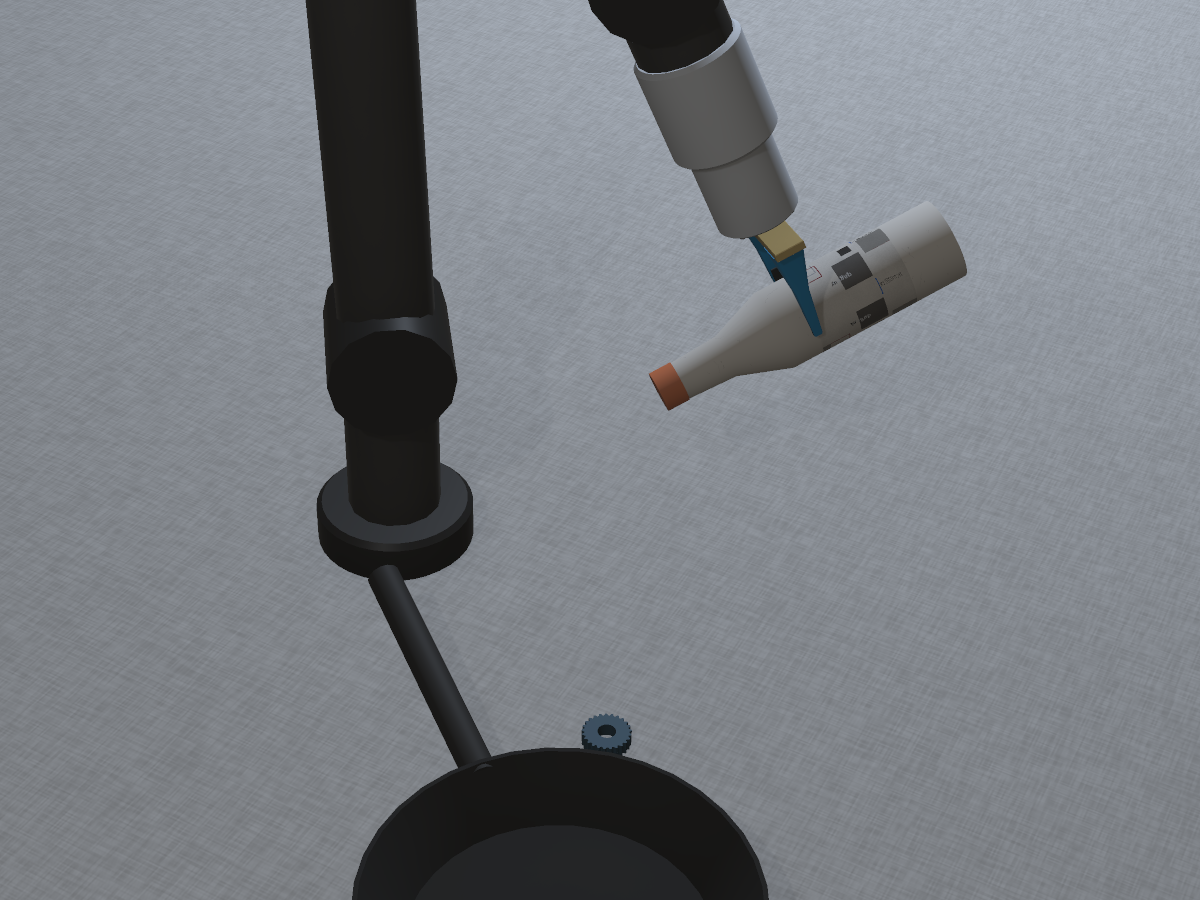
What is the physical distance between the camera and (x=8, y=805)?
1.218 metres

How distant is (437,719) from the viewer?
48.34 inches

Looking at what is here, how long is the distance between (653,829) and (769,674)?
0.178 m

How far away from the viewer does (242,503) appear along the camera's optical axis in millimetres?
1468

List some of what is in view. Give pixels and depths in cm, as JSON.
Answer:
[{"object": "bottle", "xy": [838, 299], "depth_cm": 134.9}]

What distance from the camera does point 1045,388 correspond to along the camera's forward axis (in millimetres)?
1624

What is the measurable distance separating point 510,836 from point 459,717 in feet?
0.264

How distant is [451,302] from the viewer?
67.05 inches

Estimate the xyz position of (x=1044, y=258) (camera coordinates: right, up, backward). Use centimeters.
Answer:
(41.1, 17.7, -179.5)

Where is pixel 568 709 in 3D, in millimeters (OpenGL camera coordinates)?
(-21, -174, -1302)

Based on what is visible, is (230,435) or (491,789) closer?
(491,789)

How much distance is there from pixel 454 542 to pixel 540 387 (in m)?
0.238

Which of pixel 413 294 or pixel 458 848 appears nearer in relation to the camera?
pixel 458 848

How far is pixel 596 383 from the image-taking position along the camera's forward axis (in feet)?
5.283

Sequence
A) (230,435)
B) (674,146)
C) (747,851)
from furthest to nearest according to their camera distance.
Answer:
(230,435), (674,146), (747,851)

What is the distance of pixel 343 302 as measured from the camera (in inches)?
51.05

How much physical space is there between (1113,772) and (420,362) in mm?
530

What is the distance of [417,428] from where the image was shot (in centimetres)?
133.1
